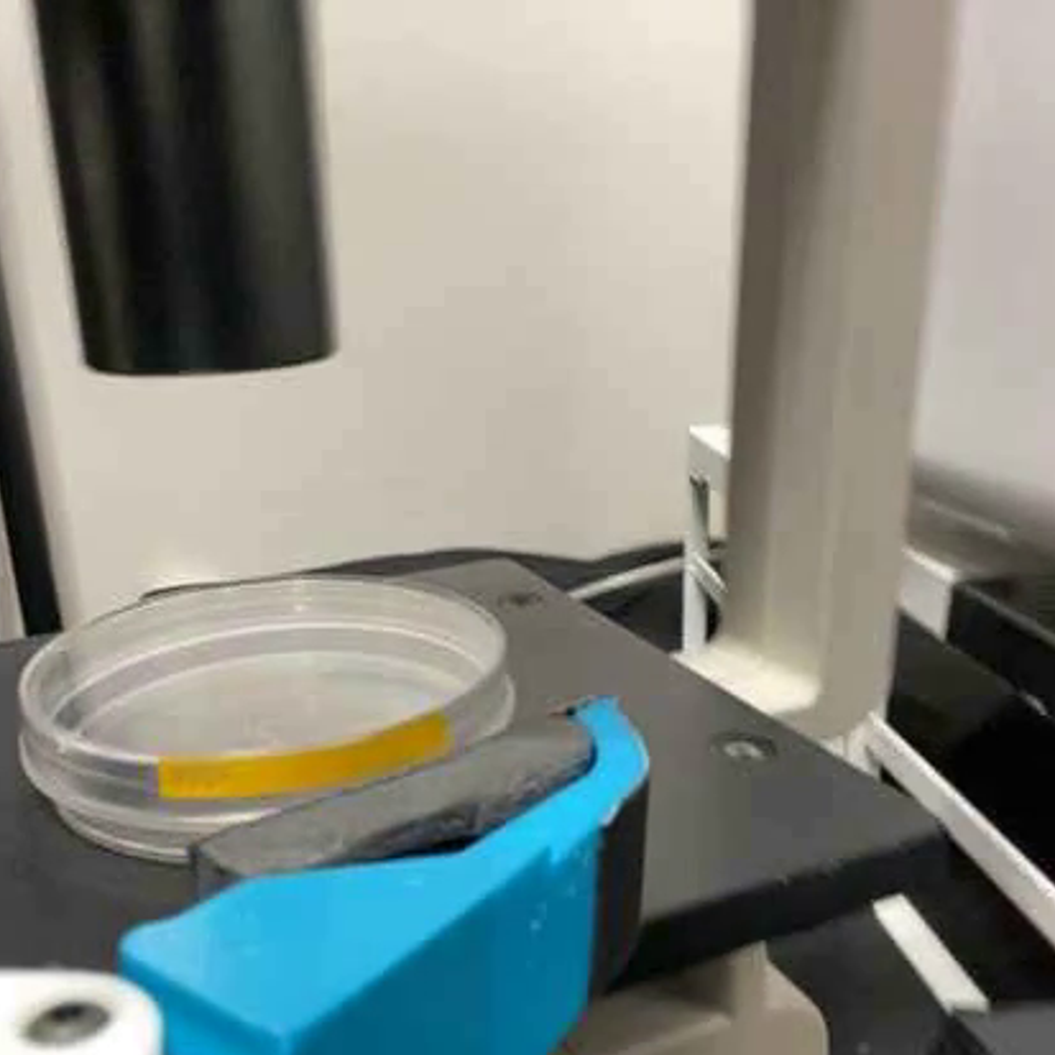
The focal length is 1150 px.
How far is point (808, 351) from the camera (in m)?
0.252
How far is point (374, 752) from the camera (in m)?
0.192
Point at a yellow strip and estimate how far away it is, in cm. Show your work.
Pixel: (300, 762)
Edges: (157, 787), (452, 738)
Size in pixels = √((452 - 157)² + (787 - 738)²) = 299 px
Physical size ≈ 5.0 cm
Distance from the camera = focal length × physical size / size in pixels = 1150 × 5.0 / 299 = 19.2 cm
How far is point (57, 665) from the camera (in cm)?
21.3
